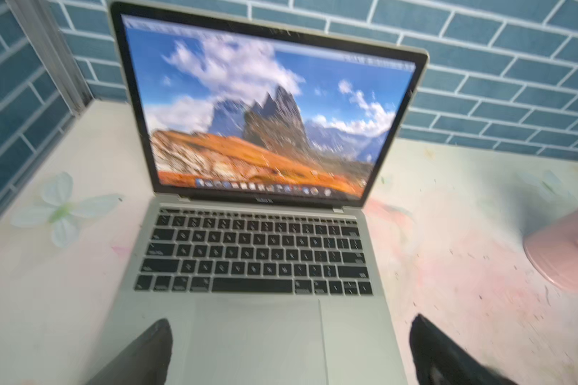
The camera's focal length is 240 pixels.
Measuring in pixels up from the bottom edge of the photo, is the pink pen cup near 574,240 at a lesser height than the laptop near 269,108? Answer: Yes.
Tapping the pink pen cup near 574,240 on its right edge sends it which way, toward the centre or away from the centre of the image? Answer: Toward the centre.
Coming at the pink pen cup near 574,240 from the side opposite the gripper: is that from the right or left in the image? Answer: Right.
If the robot collected items in top-down order as shown in the photo, which of the pink pen cup near 574,240 or the laptop near 269,108 would be collected earlier? Answer: The laptop.
